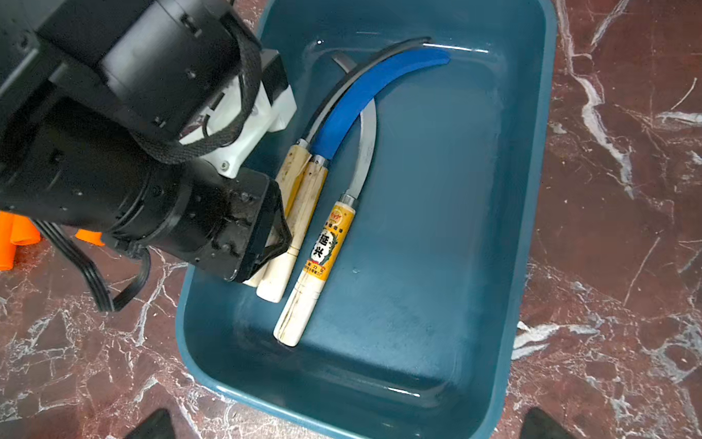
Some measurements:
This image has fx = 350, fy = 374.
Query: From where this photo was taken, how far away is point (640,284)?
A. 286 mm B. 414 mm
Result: A.
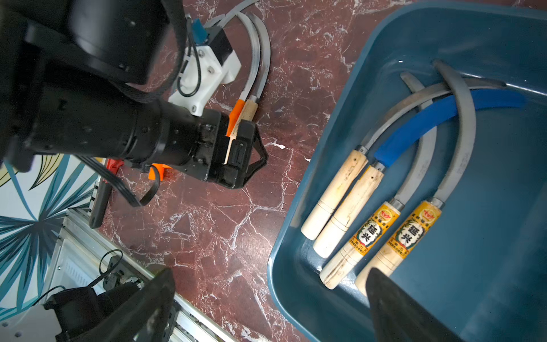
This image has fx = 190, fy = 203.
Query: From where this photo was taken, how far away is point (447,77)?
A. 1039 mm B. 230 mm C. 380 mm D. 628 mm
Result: B.
